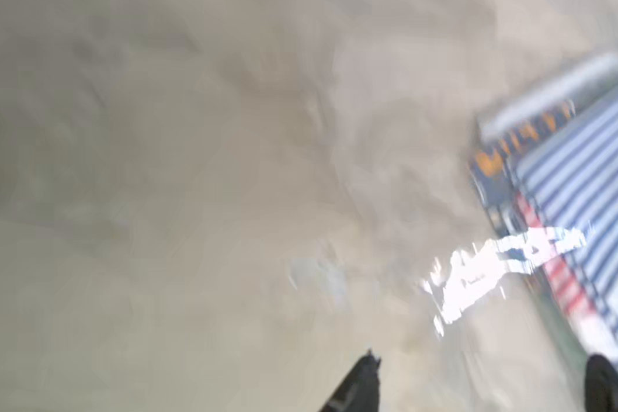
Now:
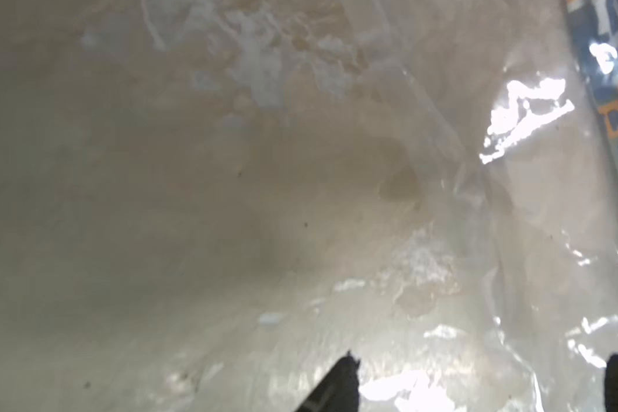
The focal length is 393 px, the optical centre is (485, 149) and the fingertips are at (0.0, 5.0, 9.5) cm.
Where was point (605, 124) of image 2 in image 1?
[529, 287]
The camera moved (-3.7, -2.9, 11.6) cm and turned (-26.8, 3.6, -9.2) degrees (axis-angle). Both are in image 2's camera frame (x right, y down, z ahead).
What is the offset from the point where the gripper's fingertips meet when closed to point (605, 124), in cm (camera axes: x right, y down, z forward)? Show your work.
In image 1: (529, 287)
Lens distortion: small
Without the rotation = (529, 287) rotated by (26.8, -3.6, 9.2) degrees = (495, 101)
Parallax in x = 495 - 605 = -110 px
Pixels from centre = 495 - 485 = 10 px
Depth = (focal length × move right - pixels from centre × move ahead) / parallax = (393 × (-3.7) - 10 × 11.6) / (-110) = (-1454.1 - 116) / (-110) = -1570.1 / (-110) = 14.3 cm
Right of the camera = (x - centre x) × depth / focal length = (605 - 485) × 14.3 / 393 = 4.4 cm
Down from the camera = (y - centre y) × depth / focal length = (124 - 149) × 14.3 / 393 = -0.9 cm
From the fingertips = (right, down, depth) - fingertips = (4.4, -0.9, 14.3) - (0.0, 5.0, 9.5) = (4.4, -5.9, 4.8) cm
Between the fingers? no
